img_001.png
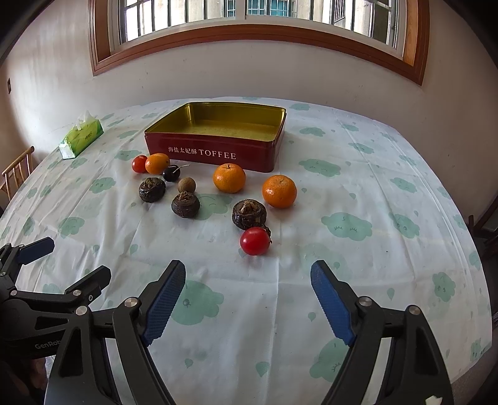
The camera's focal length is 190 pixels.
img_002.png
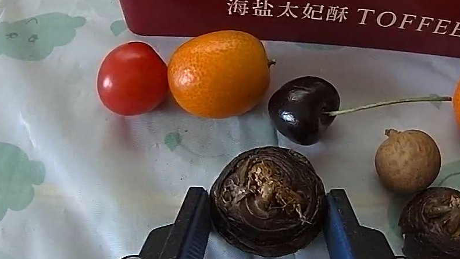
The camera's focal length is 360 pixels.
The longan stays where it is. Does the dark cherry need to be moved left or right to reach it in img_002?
right

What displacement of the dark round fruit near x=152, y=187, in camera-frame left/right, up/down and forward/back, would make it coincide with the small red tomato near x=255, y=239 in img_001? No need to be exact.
right 13 cm, down 6 cm, back 5 cm

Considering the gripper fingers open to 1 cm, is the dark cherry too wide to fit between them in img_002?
yes

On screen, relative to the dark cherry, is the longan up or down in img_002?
down

